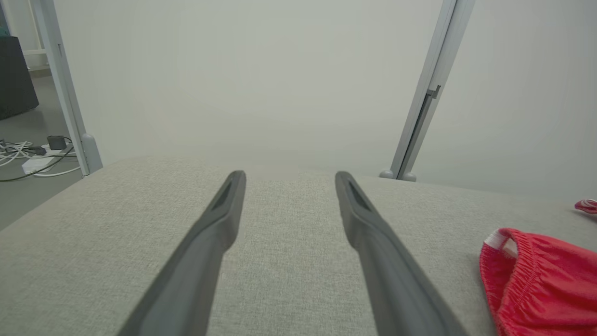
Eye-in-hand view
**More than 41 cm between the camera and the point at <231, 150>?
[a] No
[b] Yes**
b

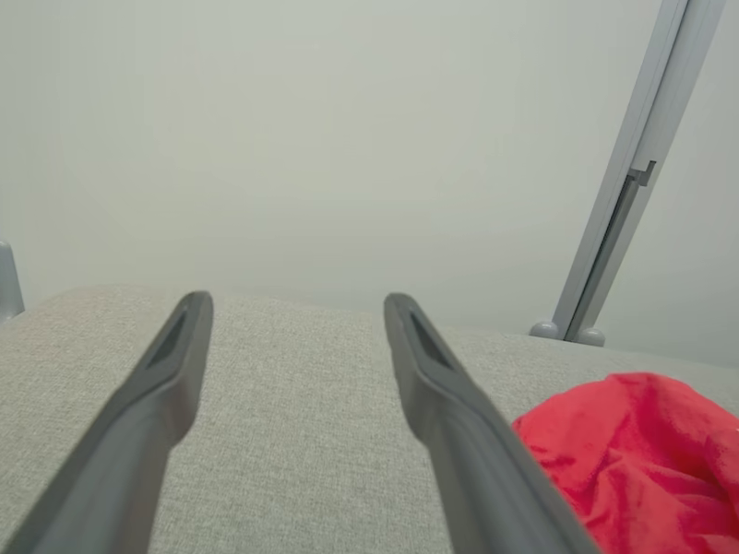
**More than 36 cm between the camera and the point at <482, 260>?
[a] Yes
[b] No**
a

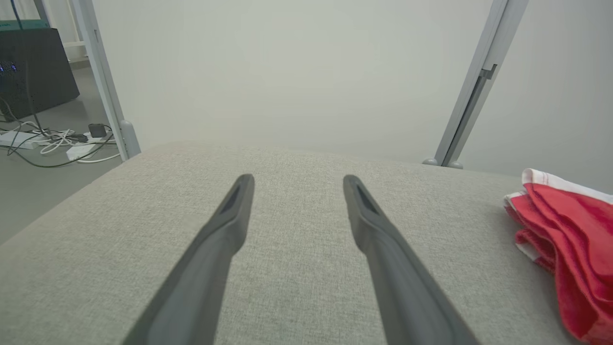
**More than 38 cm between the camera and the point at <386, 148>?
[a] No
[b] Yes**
b

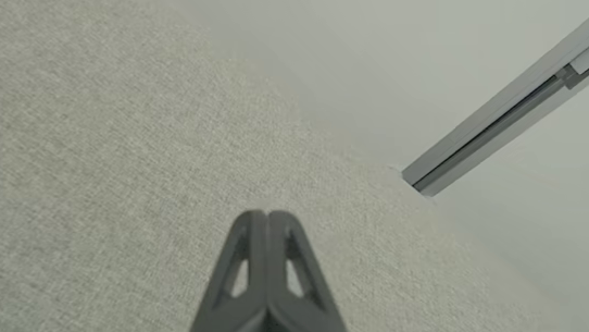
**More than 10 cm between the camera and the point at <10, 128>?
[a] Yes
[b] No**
a

